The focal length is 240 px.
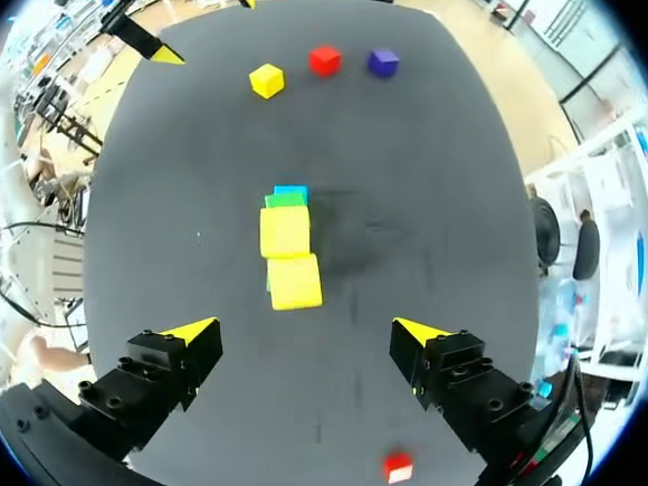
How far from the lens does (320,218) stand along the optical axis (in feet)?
0.779

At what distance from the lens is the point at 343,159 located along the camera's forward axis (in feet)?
0.813

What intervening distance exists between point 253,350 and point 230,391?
62mm

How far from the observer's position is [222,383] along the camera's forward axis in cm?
20.7

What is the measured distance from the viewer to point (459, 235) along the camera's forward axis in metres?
0.242

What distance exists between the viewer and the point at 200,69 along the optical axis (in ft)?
0.862

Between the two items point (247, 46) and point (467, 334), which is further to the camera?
point (247, 46)

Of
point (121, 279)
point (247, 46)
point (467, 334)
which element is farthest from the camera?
point (247, 46)

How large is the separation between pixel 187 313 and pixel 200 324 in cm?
16.1

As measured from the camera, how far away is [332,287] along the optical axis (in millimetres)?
228

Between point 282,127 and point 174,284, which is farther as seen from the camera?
point 282,127

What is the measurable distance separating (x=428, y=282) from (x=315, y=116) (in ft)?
0.750

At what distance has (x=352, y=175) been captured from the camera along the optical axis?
9.66 inches

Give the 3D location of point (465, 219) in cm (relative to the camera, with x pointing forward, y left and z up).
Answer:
(24.5, -16.9, 2.7)

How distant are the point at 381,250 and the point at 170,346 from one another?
20.7cm

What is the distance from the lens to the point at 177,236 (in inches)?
8.95

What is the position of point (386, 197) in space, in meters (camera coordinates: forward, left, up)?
(0.244, -0.066, 0.049)

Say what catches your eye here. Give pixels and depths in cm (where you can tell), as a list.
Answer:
- red cube [397,466]
- yellow cubes [289,264]: 14.3 cm
